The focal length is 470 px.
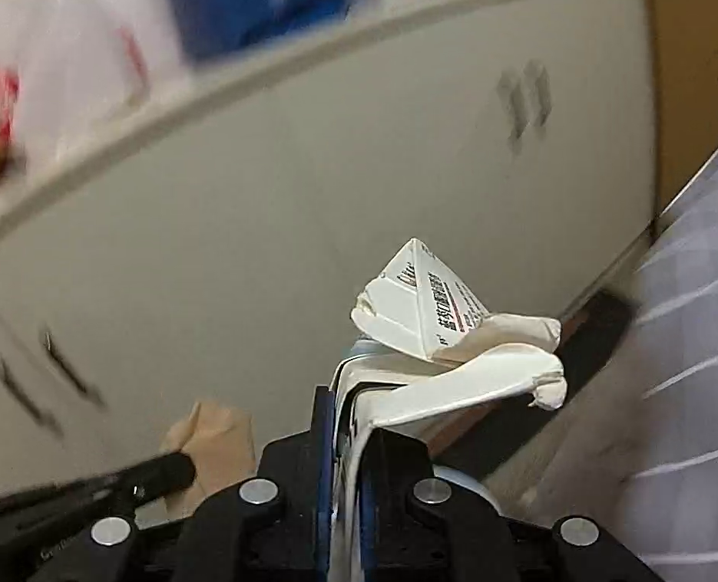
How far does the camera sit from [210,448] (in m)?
0.22

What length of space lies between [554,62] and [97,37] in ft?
2.27

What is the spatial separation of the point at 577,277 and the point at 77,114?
98.8 cm

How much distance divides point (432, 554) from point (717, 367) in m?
0.12

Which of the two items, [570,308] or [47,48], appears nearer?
[47,48]

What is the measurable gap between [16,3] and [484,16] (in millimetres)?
638

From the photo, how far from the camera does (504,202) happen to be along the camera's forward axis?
0.74m

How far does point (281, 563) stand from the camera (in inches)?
2.43

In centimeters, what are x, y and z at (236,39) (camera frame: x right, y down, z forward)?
(-16.9, -35.1, 58.0)

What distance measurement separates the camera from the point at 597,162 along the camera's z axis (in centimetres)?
85.5

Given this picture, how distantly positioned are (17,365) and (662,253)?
22.87 inches

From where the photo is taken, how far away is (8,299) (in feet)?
1.30

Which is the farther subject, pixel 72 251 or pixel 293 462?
pixel 72 251

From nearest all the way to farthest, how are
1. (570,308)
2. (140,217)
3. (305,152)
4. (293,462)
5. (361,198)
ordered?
(293,462)
(140,217)
(305,152)
(361,198)
(570,308)

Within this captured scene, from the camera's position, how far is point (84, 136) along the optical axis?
18.74 inches

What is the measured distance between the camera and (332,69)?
19.57 inches

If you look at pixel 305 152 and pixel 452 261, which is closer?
pixel 305 152

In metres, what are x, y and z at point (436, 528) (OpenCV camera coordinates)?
(0.013, 0.039, 0.070)

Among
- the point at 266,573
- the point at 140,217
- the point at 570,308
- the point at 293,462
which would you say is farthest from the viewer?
the point at 570,308

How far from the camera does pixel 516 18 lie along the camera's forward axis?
0.60 meters

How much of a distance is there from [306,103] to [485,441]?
0.73 m

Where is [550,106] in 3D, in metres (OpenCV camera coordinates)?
(0.328, -0.310, 0.715)

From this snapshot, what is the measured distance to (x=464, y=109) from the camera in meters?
0.62
